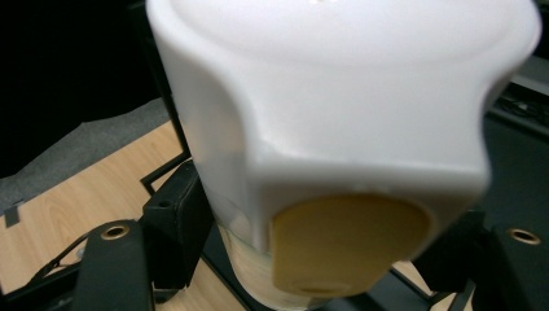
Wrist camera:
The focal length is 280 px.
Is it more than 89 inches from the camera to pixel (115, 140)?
No.
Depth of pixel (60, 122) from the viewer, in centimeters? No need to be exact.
117 centimeters.
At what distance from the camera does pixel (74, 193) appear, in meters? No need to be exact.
0.52 meters.
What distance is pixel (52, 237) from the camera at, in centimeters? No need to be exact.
46 centimeters.
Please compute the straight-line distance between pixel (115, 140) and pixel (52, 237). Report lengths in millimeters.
998 millimeters.
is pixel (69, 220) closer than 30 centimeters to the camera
No.
